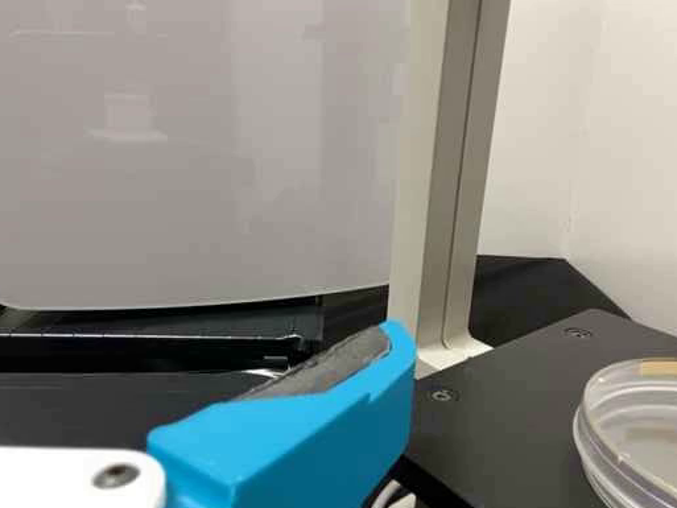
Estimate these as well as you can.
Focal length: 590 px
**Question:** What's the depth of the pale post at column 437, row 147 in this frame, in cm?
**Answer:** about 26.2 cm

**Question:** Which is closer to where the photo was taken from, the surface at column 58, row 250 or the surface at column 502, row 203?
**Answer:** the surface at column 58, row 250

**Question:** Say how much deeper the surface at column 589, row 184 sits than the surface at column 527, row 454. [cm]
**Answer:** about 68.9 cm

